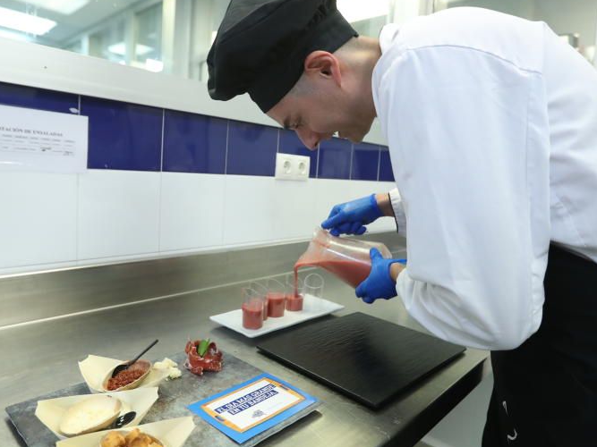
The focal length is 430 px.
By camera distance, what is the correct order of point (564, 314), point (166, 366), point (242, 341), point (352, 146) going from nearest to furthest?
point (564, 314)
point (166, 366)
point (242, 341)
point (352, 146)

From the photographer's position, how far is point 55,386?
72 cm

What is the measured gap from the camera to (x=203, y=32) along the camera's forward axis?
1381mm

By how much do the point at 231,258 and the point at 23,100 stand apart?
690 millimetres

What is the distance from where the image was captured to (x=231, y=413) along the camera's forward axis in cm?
65

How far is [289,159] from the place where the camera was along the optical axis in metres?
1.51

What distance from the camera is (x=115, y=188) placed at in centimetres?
107

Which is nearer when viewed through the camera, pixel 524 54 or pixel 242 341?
pixel 524 54

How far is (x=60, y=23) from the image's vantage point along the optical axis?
979 millimetres

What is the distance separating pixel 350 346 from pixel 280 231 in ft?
2.11

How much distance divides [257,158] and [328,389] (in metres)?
0.84

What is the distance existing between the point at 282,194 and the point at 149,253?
1.72 ft

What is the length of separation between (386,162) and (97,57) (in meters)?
1.41

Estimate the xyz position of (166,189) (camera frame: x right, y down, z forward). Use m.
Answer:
(-0.36, -0.09, 1.17)

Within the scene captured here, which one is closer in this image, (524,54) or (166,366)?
(524,54)

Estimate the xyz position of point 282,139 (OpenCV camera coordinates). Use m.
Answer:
(-0.06, -0.30, 1.49)

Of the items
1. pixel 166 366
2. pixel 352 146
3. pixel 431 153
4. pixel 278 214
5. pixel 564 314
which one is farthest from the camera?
pixel 352 146

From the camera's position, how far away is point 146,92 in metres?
1.08

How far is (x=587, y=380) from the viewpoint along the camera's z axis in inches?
24.9

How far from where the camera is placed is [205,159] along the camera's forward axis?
4.11ft

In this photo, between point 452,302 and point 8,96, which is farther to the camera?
point 8,96

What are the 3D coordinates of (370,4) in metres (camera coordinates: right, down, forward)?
(0.33, -1.02, 1.98)

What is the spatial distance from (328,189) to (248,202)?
0.44 meters
